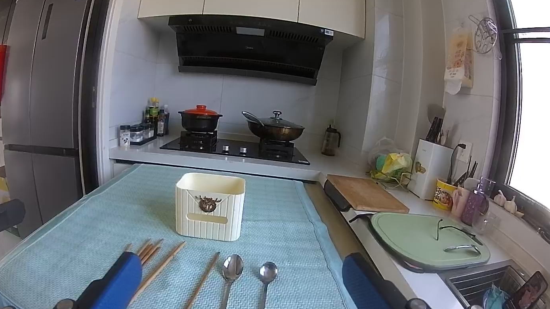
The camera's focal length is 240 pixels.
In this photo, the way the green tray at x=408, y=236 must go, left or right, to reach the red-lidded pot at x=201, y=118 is left.
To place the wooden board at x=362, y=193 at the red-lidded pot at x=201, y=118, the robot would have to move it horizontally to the left in the image.
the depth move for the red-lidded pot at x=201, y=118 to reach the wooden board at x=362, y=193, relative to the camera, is closer
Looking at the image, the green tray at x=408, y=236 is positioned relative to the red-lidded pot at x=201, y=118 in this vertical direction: down.
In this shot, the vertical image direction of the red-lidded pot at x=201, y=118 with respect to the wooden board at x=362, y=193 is up.
